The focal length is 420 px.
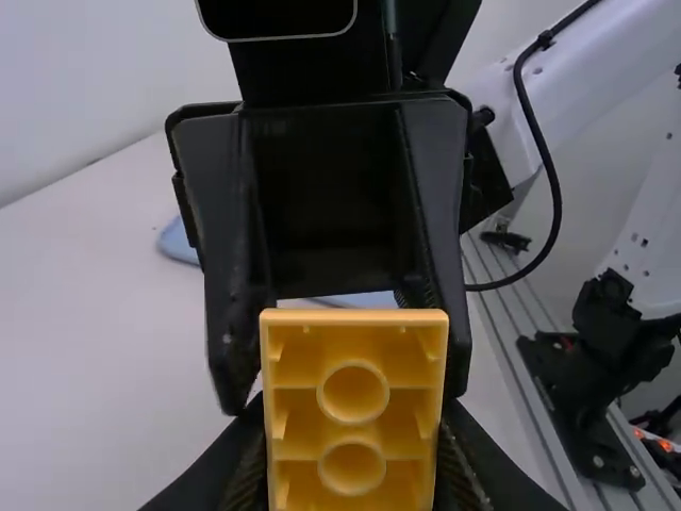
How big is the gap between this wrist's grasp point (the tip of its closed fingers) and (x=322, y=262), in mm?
65

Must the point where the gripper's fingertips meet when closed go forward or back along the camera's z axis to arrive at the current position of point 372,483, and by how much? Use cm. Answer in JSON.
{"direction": "back", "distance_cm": 1.8}

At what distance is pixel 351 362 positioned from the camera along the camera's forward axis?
2.87 inches

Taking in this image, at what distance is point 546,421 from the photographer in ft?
1.560

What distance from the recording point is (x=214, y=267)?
0.086 metres

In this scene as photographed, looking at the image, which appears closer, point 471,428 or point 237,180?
point 471,428

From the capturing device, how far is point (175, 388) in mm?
372

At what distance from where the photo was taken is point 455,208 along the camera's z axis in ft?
0.318

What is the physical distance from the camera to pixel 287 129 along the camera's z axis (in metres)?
0.126

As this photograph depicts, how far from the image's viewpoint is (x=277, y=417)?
7.5 cm

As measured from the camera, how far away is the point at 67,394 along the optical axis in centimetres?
33.2

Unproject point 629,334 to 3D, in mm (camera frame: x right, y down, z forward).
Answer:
(268, 72, 395)

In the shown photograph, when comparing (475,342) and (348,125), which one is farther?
(475,342)

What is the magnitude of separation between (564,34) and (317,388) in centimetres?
26.1

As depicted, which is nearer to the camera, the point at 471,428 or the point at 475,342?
the point at 471,428

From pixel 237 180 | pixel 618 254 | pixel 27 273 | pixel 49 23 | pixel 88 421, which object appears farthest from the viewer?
pixel 49 23

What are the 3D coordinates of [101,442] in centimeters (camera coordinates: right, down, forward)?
(-18.7, 13.8, 31.0)

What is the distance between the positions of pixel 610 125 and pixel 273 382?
0.963 meters

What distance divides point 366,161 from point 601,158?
89.9 cm

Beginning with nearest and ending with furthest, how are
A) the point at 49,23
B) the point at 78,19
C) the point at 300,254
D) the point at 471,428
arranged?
the point at 471,428
the point at 300,254
the point at 49,23
the point at 78,19

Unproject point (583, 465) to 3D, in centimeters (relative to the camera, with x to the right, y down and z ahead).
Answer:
(24.2, 21.3, 42.5)

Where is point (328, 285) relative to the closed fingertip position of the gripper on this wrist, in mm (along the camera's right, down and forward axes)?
(-8, -25, 59)

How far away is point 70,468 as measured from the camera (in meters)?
0.289

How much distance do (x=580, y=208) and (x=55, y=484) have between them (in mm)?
974

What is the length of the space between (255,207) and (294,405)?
55 millimetres

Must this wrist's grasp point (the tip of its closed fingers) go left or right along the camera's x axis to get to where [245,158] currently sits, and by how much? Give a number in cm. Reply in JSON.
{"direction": "left", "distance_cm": 2.8}
